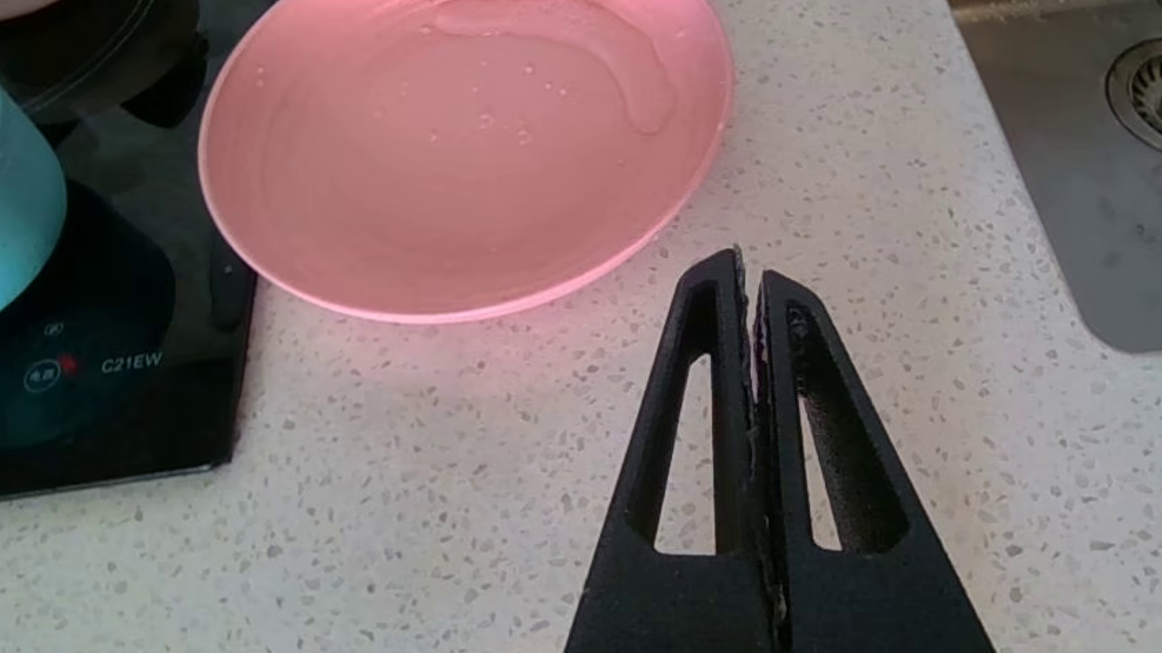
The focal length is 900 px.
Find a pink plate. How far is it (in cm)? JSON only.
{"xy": [464, 118], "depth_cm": 36.9}
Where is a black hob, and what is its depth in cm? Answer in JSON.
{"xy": [83, 394], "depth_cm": 31.3}
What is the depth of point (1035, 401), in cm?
28.3
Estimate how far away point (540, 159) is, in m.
0.35
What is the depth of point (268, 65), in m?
0.37
